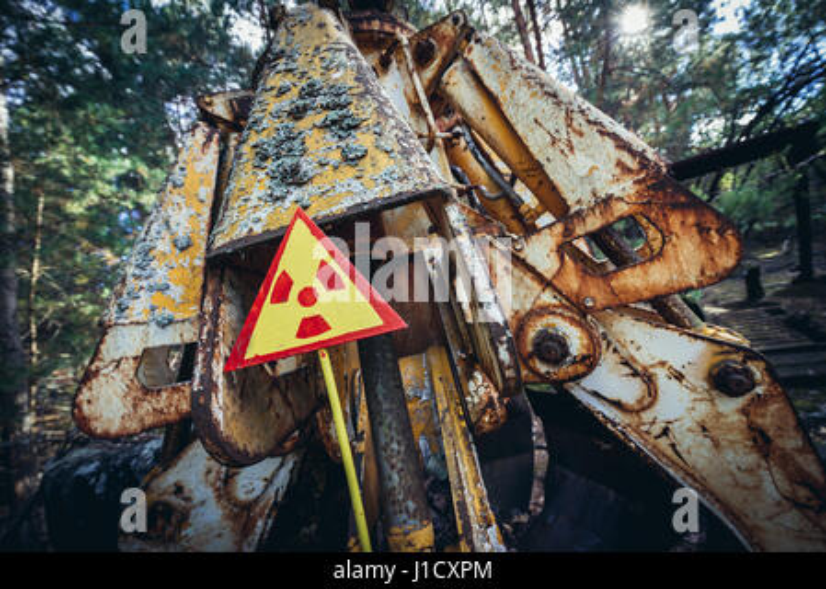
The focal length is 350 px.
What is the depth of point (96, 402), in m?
0.798
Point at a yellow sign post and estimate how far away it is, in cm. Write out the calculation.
Position in the image: (313, 323)
Opposite edges: (298, 208), (365, 551)
Size in pixels = √((365 − 298)² + (551 − 208)²) = 349 px
Physical size ≈ 58.0 cm
Depth = focal length × physical size / size in pixels = 350 × 58.0 / 349 = 58.2 cm
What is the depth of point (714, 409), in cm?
71.4
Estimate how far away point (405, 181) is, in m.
0.637
